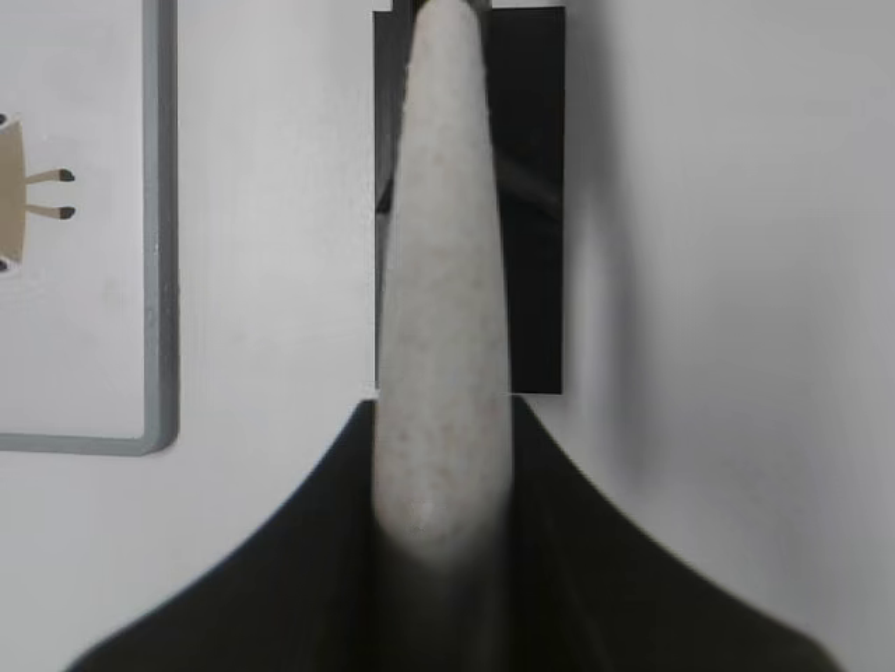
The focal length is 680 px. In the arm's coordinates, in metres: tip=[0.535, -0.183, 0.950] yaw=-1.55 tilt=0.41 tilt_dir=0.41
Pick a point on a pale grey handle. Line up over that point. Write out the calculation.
Pale grey handle: pixel (437, 301)
Where the gripper would land: (443, 454)
Offset right in the image: about 0.004 m
Offset up in the image: about 0.028 m
Image right, in the arm's axes = (cos(yaw), sin(yaw)) = (cos(-1.55), sin(-1.55)) = (0.021, -1.000)
Image up, in the arm's axes = (-sin(yaw), cos(yaw)) = (1.000, 0.021)
Move = offset right * image right + offset up * image up = 0.004 * (0.021, -1.000) + 0.028 * (1.000, 0.021) = (0.028, -0.003) m
Goal = tip + move = (0.535, -0.183) + (0.028, -0.003) = (0.563, -0.186) m
Distance to move = sqrt(0.028^2 + (-0.003)^2) = 0.028 m
Lined up already (within 0.02 m)? 0.028 >= 0.02, so no
